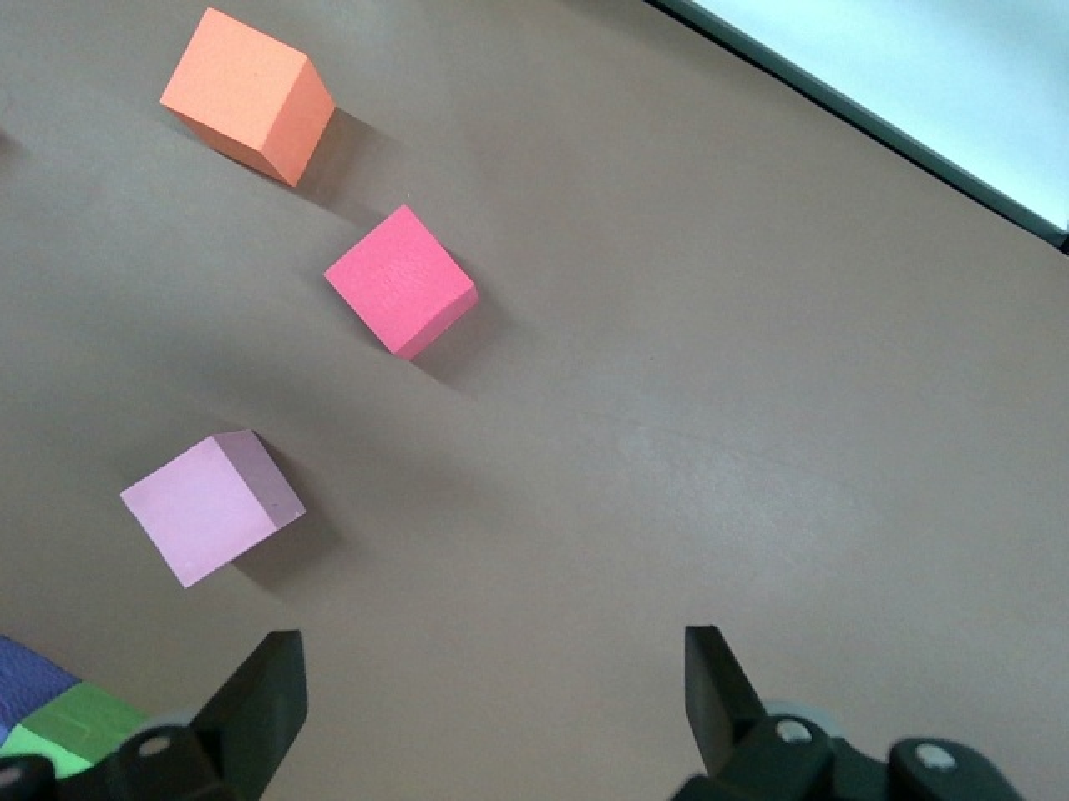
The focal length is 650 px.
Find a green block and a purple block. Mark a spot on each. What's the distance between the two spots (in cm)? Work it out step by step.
Green block: at (87, 721), depth ~ 37.6 cm
Purple block: at (221, 499), depth ~ 34.9 cm
Offset in the image plane ~ 16.3 cm
Depth offset = 37.6 - 34.9 = 2.7 cm
Distance = sqrt(offset in the image plane**2 + depth offset**2) = sqrt(16.3**2 + 2.7**2) = 16.5 cm
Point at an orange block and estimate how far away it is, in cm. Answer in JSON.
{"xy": [251, 92], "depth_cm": 34.9}
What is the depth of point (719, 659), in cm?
12.9
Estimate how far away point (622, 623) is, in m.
0.42
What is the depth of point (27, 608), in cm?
40.0
